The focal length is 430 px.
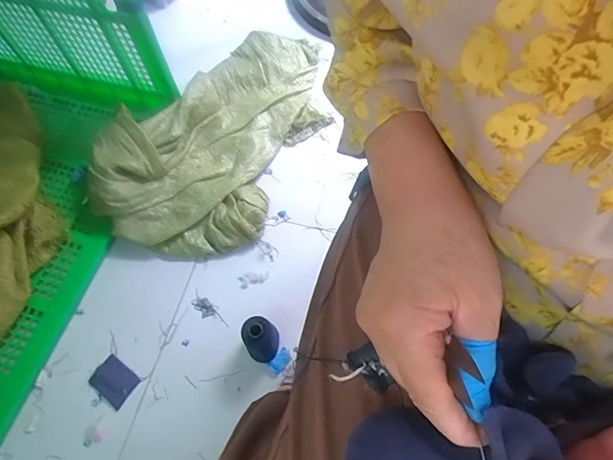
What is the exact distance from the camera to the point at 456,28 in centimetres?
17.9

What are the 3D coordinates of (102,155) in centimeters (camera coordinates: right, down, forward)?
(-41.2, -15.1, 86.8)

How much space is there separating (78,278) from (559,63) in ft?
3.02

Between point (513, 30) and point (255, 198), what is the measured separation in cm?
73.7

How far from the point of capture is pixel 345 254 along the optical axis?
0.36 meters

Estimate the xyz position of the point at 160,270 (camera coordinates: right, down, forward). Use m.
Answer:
(-0.293, 0.082, 0.864)

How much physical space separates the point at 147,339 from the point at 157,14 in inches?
35.19

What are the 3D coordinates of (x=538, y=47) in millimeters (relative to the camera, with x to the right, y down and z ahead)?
(93, -73, 172)

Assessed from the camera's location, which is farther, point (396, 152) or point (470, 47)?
point (396, 152)

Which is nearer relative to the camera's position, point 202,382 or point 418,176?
point 418,176

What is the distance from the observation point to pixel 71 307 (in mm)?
863

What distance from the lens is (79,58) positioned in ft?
3.18

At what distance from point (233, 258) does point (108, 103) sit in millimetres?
518

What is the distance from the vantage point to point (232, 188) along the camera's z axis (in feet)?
2.92

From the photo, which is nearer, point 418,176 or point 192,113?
point 418,176

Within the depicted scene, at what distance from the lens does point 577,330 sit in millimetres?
260

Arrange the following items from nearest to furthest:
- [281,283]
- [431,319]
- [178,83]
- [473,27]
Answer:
1. [473,27]
2. [431,319]
3. [281,283]
4. [178,83]

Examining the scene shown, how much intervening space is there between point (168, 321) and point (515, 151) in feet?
2.47

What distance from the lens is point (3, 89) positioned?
1031 mm

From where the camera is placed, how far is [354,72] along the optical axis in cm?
28.6

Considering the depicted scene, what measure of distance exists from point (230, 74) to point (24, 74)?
0.51 metres

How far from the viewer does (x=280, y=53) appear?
1.07 meters

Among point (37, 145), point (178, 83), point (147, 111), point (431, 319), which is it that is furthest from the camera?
point (178, 83)
